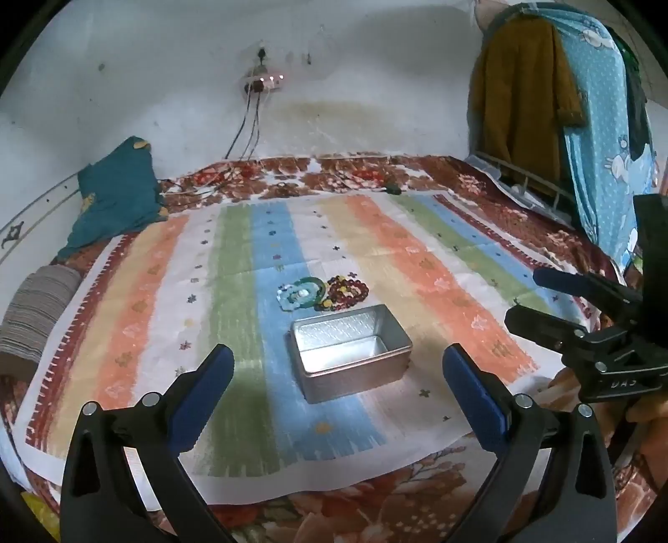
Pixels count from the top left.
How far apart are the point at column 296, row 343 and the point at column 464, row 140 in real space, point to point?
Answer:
About 59.4 inches
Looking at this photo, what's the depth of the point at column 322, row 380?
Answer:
About 11.0 inches
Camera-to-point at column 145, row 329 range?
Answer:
About 14.4 inches
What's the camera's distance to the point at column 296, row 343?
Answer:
About 12.4 inches
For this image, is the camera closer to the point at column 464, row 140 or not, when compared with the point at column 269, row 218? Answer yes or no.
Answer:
No
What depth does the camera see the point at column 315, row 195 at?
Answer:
About 35.6 inches
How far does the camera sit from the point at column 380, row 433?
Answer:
About 10.1 inches
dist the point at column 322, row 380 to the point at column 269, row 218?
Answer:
About 22.6 inches
